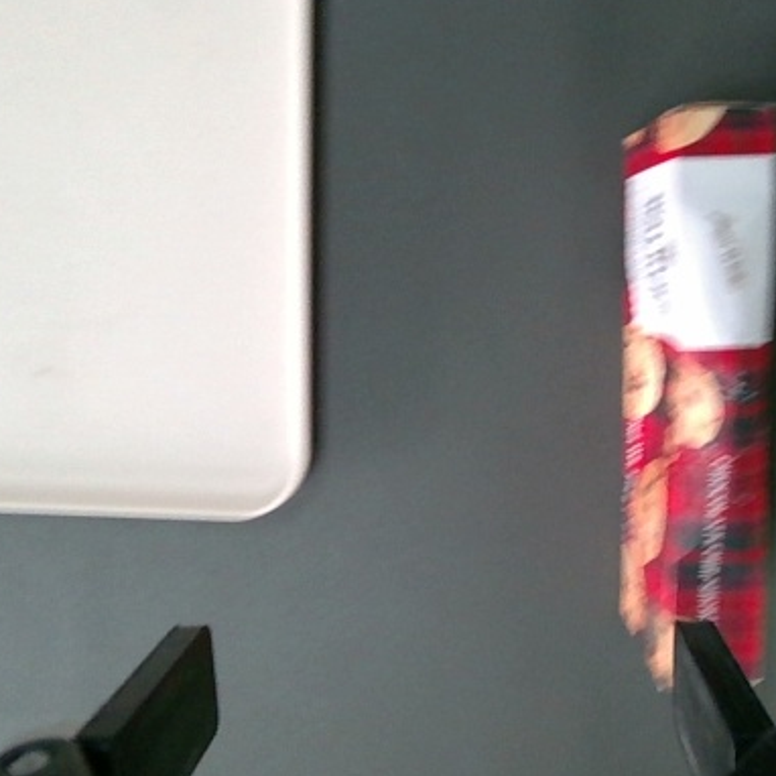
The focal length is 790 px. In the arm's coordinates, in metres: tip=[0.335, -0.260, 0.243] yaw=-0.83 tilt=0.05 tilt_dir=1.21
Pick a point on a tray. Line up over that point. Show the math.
Tray: at (66, 179)
Spot straight below the gripper: (477, 428)
Gap right in the image ≈ -0.191 m
Gap up in the image ≈ 0.118 m
Image right, in the arm's axes = (cos(yaw), sin(yaw)) = (cos(-0.83), sin(-0.83)) = (0.675, -0.738)
Image up, in the arm's axes = (-sin(yaw), cos(yaw)) = (0.738, 0.675)
Move = gap right × image right + gap up × image up = -0.191 × (0.675, -0.738) + 0.118 × (0.738, 0.675) = (-0.042, 0.221) m
Goal = tip + move = (0.335, -0.260) + (-0.042, 0.221) = (0.293, -0.039) m
Length of the move = √((-0.042)² + 0.221²) = 0.225 m
Lined up to begin with (within 0.02 m)? 0.225 ≥ 0.02, so no
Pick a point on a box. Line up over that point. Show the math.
Box: at (712, 403)
Spot straight below the gripper: (477, 428)
Gap right in the image ≈ 0.099 m
Gap up in the image ≈ 0.019 m
Image right, in the arm's axes = (cos(yaw), sin(yaw)) = (cos(-0.83), sin(-0.83)) = (0.675, -0.738)
Image up, in the arm's axes = (-sin(yaw), cos(yaw)) = (0.738, 0.675)
Move = gap right × image right + gap up × image up = 0.099 × (0.675, -0.738) + 0.019 × (0.738, 0.675) = (0.081, -0.060) m
Goal = tip + move = (0.335, -0.260) + (0.081, -0.060) = (0.416, -0.320) m
Length of the move = √(0.081² + (-0.060)²) = 0.101 m
Lined up to begin with (within 0.02 m)? 0.101 ≥ 0.02, so no
